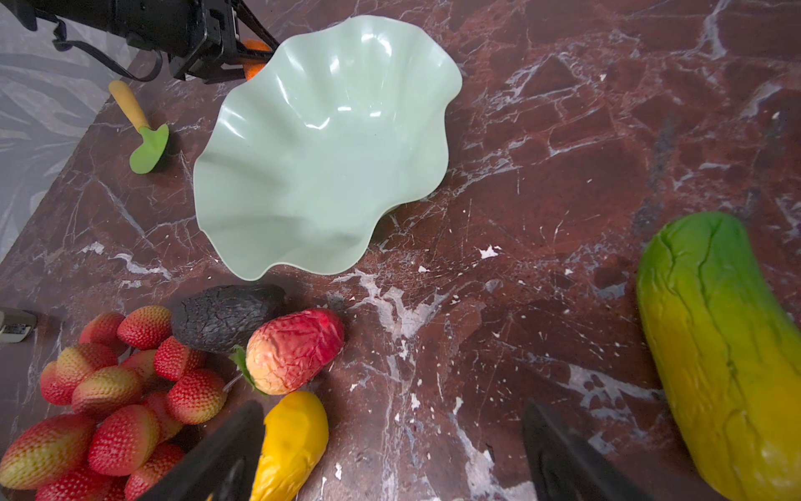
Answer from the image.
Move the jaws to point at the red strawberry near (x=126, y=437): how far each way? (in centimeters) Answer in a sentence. Move 17 centimeters left and 9 centimeters down to align with the red strawberry near (x=126, y=437).
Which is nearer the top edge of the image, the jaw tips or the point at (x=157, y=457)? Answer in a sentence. The jaw tips are closer to the top edge than the point at (x=157, y=457).
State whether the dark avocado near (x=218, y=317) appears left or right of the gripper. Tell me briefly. Left for the dark avocado near (x=218, y=317).
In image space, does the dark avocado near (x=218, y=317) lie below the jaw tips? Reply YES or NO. NO.
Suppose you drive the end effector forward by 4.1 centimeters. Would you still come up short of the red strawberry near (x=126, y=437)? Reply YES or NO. YES
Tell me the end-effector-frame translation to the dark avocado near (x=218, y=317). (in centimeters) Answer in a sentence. Using the gripper's own axes, the move from the fingertips to the dark avocado near (x=218, y=317) is 12 centimeters left, 5 centimeters down and 11 centimeters forward.
